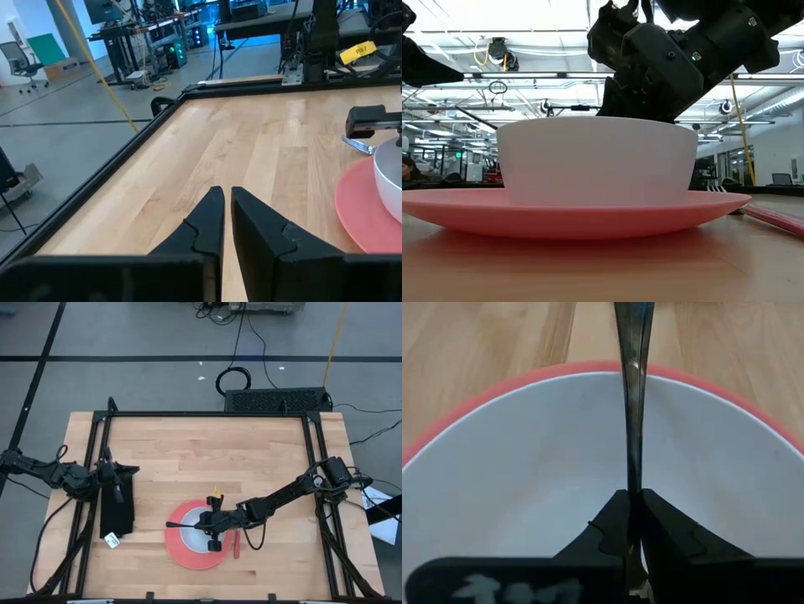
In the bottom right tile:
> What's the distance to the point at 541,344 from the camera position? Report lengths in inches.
9.2 in
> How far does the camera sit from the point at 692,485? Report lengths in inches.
6.0 in
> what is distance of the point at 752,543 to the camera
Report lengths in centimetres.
13.2 cm
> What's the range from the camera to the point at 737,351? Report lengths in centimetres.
22.0 cm
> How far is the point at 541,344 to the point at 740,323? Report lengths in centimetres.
17.9 cm
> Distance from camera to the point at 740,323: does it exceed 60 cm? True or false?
false
